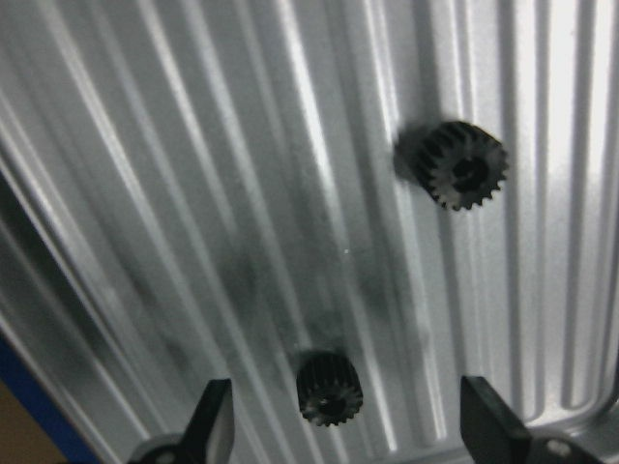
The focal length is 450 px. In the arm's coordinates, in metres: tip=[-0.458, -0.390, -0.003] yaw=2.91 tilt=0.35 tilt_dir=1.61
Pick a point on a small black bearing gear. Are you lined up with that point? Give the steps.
Small black bearing gear: at (330, 391)
Where the gripper would land: (345, 397)
Offset right in the image ≈ -0.007 m
Offset up in the image ≈ 0.013 m
Image right, in the arm's axes = (cos(yaw), sin(yaw)) = (cos(2.91), sin(2.91)) = (-0.973, 0.230)
Image up, in the arm's axes = (-sin(yaw), cos(yaw)) = (-0.230, -0.973)
Move = offset right · image right + offset up · image up = -0.007 · (-0.973, 0.230) + 0.013 · (-0.230, -0.973) = (0.004, -0.014) m
Goal = tip + move = (-0.458, -0.390) + (0.004, -0.014) = (-0.454, -0.404) m
Length of the move = √(0.004² + (-0.014)²) = 0.015 m
Lined up (within 0.02 m)? 0.015 < 0.02, so yes
